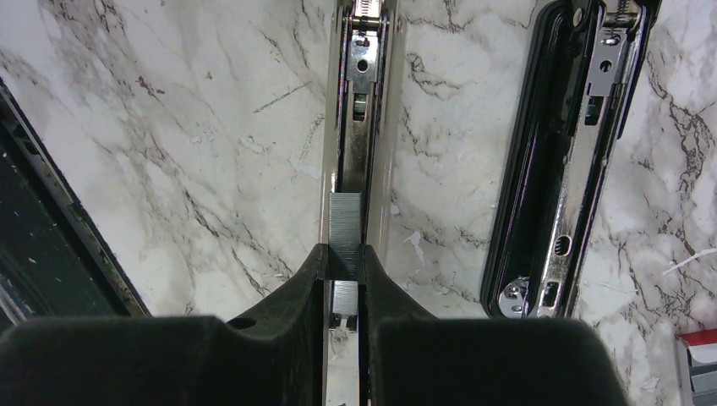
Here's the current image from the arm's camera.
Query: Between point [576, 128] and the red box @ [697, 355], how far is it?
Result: Approximately 14.3cm
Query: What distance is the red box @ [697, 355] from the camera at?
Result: Approximately 18.3cm
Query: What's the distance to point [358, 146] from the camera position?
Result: Approximately 15.2cm
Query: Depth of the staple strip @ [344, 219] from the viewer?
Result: Approximately 13.8cm
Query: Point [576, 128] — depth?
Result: Approximately 13.8cm
